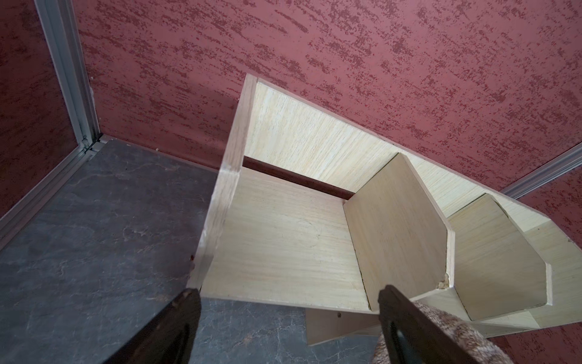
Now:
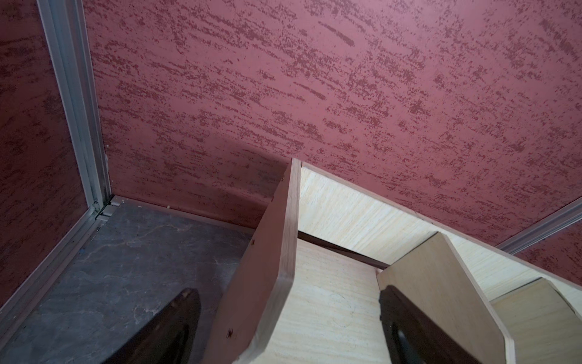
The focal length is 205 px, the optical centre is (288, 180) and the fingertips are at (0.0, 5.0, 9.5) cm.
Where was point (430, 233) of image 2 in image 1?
[391, 155]
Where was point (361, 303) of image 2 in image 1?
[327, 227]
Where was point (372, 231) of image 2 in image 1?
[336, 157]
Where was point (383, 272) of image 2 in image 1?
[349, 200]
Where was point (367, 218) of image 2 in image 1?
[331, 142]
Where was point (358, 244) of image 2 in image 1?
[324, 173]
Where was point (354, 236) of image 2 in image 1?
[319, 164]
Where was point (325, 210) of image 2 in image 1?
[288, 136]
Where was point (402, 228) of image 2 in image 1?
[365, 151]
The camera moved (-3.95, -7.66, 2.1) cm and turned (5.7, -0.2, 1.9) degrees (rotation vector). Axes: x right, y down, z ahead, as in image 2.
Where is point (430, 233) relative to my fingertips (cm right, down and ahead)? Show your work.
Match in image 1: (391, 155)
Lens distortion: small
With the camera's turn undone = (391, 155) rotated by (-5.7, 0.2, -1.9) degrees = (391, 172)
Parallax in y = 172 - 233 = -61 px
Pixels from centre = 172 - 180 = -8 px
Depth = (focal length × move down - pixels from centre × move ahead) / parallax = (205 × (-7.66) - (-8) × 2.1) / (-61) = (-1570.3 - (-16.8)) / (-61) = -1553.5 / (-61) = 25.5 cm
Right of the camera ≈ 17.8 cm
Down from the camera ≈ 6.1 cm
Offset = (right, down, depth) - fingertips = (17.8, 6.1, 25.5) - (0.0, 5.0, 9.5) = (17.8, 1.1, 16.0) cm
Between the fingers? no
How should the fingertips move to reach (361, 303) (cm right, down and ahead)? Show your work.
Match in image 1: (327, 227)
Lens distortion: small, but non-square pixels can throw off triangulation
Depth by eye ≈ 26.6 cm
Right of the camera ≈ 9.5 cm
Down from the camera ≈ 14.9 cm
Offset = (right, down, depth) - fingertips = (9.5, 14.9, 26.6) - (0.0, 5.0, 9.5) = (9.5, 9.9, 17.1) cm
Between the fingers? no
